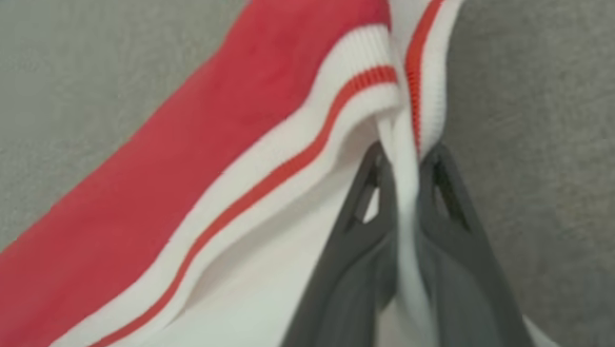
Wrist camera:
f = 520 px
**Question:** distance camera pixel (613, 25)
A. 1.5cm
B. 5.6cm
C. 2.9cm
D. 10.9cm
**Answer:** D

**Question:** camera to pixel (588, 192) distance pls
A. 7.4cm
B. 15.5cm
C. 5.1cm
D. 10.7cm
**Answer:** D

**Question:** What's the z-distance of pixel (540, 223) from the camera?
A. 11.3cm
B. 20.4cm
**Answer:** A

